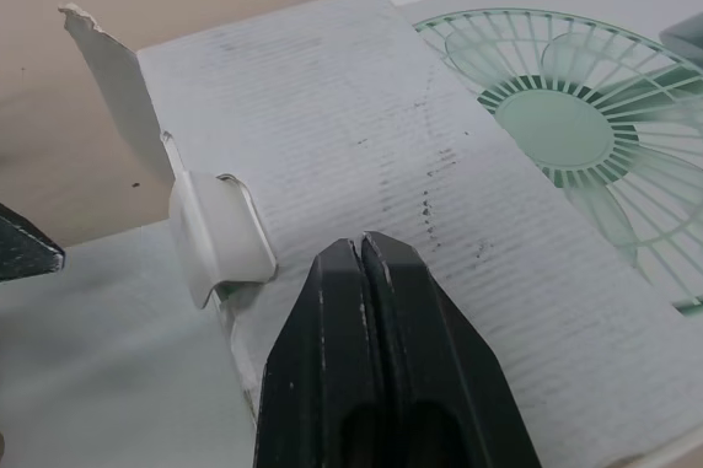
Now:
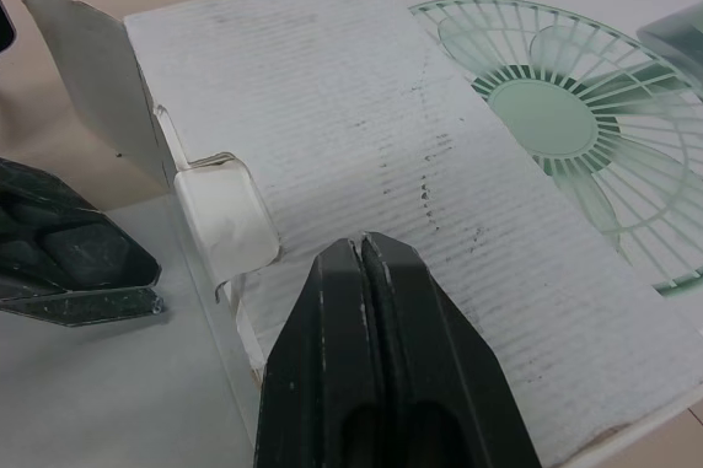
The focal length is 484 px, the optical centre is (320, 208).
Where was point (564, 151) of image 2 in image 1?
[577, 162]
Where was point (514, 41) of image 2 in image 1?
[525, 51]
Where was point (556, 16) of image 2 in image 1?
[570, 23]
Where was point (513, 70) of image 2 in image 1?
[523, 81]
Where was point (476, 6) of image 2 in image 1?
[485, 18]
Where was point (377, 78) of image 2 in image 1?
[381, 95]
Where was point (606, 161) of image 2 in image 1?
[623, 171]
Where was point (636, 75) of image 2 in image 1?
[657, 80]
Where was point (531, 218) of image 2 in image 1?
[538, 233]
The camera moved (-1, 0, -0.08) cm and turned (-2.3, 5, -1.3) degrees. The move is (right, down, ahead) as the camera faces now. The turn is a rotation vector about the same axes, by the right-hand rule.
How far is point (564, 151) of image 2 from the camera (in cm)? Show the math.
Same point in image 1: (577, 162)
Lens distortion: small
Corrected for the turn = (577, 162) rotated by (2.3, -5, 1.3) degrees = (527, 150)
Parallax in x = 527 - 564 = -37 px
Pixels from centre = 527 - 320 = 207 px
Depth = (focal length * move right - pixels from centre * move ahead) / parallax = (484 * (-1) - 207 * (-0.08)) / (-37) = (-484 - (-16.56)) / (-37) = -467.44 / (-37) = 12.6 cm
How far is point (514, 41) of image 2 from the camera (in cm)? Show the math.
Same point in image 1: (525, 51)
Lens distortion: small
Corrected for the turn = (525, 51) rotated by (2.3, -5, 1.3) degrees = (483, 39)
Parallax in x = 483 - 514 = -31 px
Pixels from centre = 483 - 320 = 163 px
Depth = (focal length * move right - pixels from centre * move ahead) / parallax = (484 * (-1) - 163 * (-0.08)) / (-31) = (-484 - (-13.04)) / (-31) = -470.96 / (-31) = 15.2 cm
